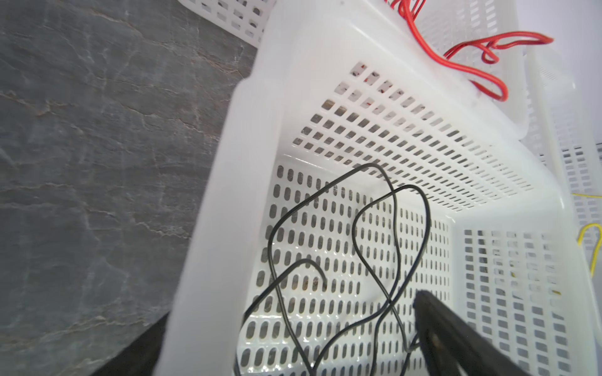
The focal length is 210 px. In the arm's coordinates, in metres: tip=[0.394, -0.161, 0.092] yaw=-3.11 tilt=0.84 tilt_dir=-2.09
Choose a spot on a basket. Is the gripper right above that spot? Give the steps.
Basket: pixel (343, 101)
Going straight down, the gripper lands at: (254, 280)
Gap right in the image ≈ 0.023 m
Gap up in the image ≈ 0.100 m
Image right, in the arm's axes = (cos(yaw), sin(yaw)) = (cos(-3.11), sin(-3.11)) = (-1.000, -0.032)
Image up, in the arm's axes = (-sin(yaw), cos(yaw)) = (0.032, -1.000)
Move = gap right × image right + gap up × image up = 0.023 × (-1.000, -0.032) + 0.100 × (0.032, -1.000) = (-0.020, -0.101) m
Target = tip + move = (0.394, -0.161) + (-0.020, -0.101) = (0.374, -0.262) m
Length of the move = √((-0.020)² + (-0.101)²) = 0.103 m
Lined up (within 0.02 m)? 0.103 ≥ 0.02, so no
